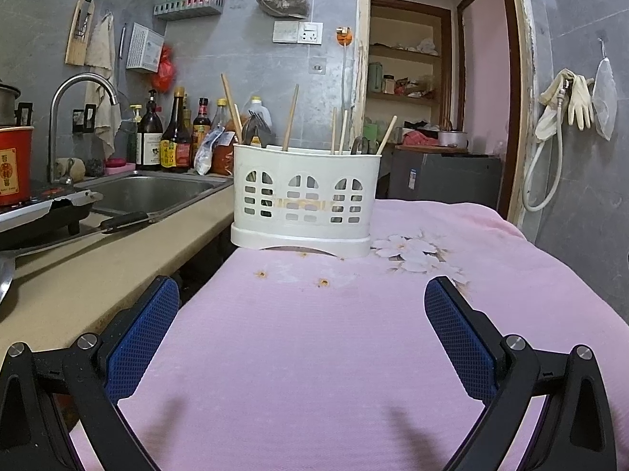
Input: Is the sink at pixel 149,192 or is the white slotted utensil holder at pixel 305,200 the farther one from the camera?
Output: sink
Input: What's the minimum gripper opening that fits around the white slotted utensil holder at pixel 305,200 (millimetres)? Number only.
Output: 115
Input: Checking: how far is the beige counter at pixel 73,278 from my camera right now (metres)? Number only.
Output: 0.205
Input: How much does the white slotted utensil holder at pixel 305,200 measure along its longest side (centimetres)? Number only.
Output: 17.1
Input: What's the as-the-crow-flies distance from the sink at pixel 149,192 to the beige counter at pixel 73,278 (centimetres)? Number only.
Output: 60.8
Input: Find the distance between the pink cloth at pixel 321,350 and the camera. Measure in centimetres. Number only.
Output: 17.9
